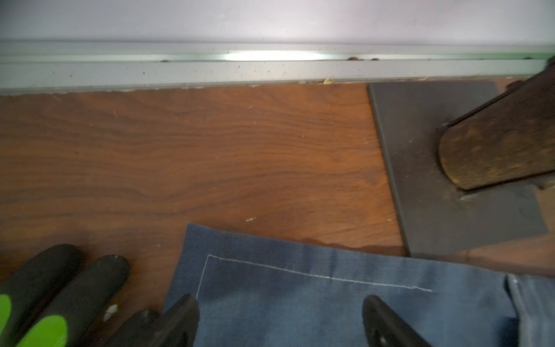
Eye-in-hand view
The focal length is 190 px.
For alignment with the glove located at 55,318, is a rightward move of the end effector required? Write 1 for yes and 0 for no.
0
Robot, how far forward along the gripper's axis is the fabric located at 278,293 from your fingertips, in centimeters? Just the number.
2.2
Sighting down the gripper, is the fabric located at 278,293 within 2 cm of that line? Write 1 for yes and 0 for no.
0
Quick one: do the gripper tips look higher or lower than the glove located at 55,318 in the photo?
higher
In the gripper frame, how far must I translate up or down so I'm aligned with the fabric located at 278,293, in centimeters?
3.4 down
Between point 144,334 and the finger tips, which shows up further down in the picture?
point 144,334
